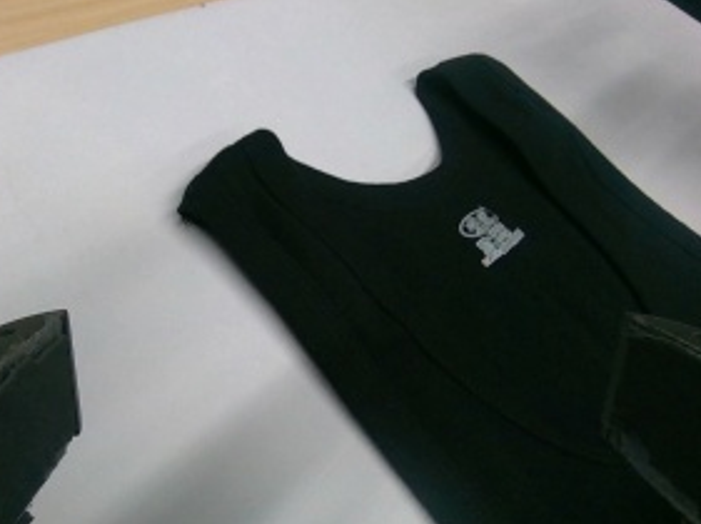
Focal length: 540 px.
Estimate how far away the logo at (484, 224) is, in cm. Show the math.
Physical span: about 2.3 cm
Opposite edges: (474, 210), (505, 252)
Span in the image = sqrt((505 - 474)^2 + (252 - 210)^2) = 52 px
Depth = focal length * physical span / span in the image = 540 * 2.3 / 52 = 23.9 cm
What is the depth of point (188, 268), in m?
0.183
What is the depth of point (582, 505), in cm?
17.2
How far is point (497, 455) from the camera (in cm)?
17.4
